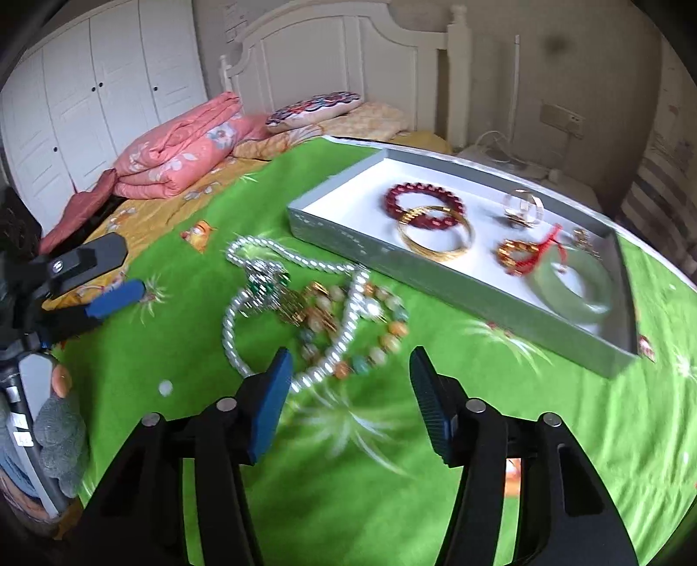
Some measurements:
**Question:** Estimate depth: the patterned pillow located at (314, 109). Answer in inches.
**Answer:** around 29.5 in

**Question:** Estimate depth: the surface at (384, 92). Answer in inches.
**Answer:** around 34.0 in

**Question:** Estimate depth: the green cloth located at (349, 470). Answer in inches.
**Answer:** around 4.3 in

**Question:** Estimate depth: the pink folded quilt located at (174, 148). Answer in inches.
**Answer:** around 28.4 in

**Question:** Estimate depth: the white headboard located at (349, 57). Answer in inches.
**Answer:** around 32.0 in

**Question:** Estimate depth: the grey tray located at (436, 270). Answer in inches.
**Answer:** around 6.3 in

